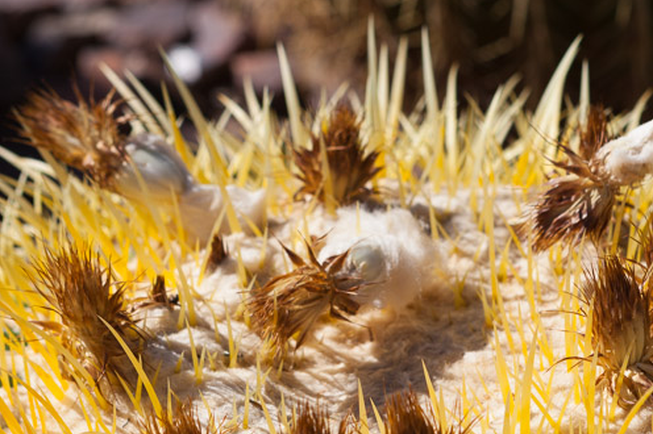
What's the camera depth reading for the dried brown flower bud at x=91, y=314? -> 43.4 centimetres
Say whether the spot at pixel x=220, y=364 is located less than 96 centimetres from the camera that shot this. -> yes
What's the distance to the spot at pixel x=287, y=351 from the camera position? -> 45.1 centimetres
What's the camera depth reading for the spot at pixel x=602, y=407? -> 40.6 centimetres
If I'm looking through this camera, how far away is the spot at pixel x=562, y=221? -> 44.4 centimetres
